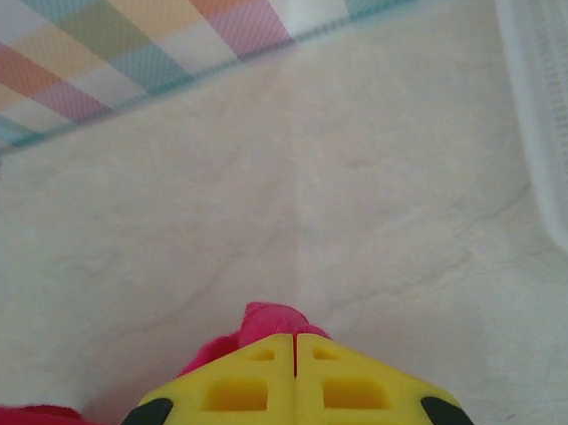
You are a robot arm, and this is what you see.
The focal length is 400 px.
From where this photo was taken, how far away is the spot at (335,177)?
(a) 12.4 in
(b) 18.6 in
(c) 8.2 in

b

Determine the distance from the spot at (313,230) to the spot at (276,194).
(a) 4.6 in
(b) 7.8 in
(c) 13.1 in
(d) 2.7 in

d

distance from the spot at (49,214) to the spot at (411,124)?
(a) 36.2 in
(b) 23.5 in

b

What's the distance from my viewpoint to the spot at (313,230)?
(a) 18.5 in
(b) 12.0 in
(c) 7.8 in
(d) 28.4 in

a

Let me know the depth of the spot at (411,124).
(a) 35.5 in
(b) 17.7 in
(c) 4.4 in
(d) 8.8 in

b

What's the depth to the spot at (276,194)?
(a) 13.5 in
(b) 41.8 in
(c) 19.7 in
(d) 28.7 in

c

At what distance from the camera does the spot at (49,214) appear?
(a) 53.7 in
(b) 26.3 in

b

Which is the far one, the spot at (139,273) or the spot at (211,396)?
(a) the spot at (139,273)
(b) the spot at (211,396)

a

